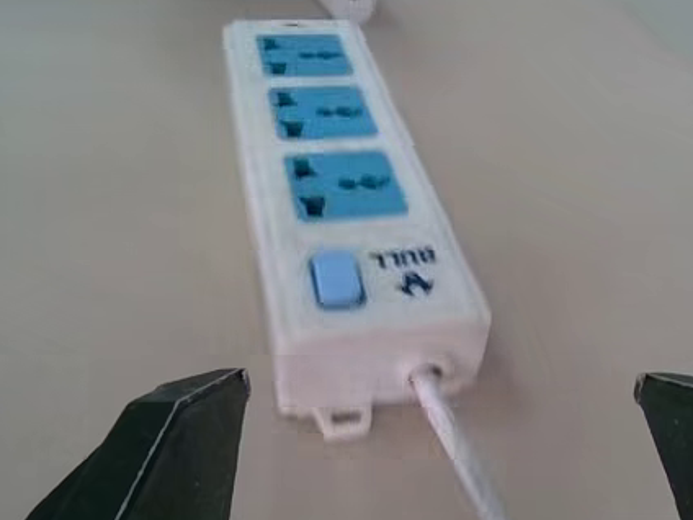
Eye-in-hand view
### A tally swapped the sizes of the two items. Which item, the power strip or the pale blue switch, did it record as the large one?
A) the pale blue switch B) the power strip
A

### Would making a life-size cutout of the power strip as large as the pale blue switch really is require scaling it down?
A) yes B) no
A

